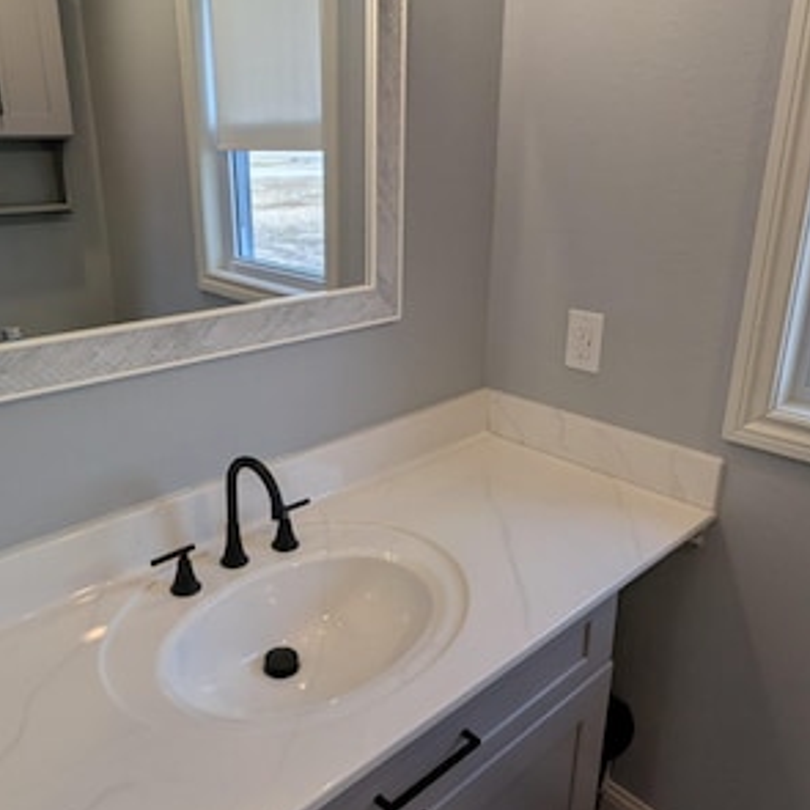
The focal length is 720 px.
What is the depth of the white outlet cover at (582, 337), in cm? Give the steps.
Edge pixels: (587, 310), (581, 372)
True span ≈ 12.6 cm
Apparent span = √((587 - 581)² + (372 - 310)²) = 62 px
Distance from the camera = focal length × true span / apparent span = 720 × 12.6 / 62 = 146.3 cm
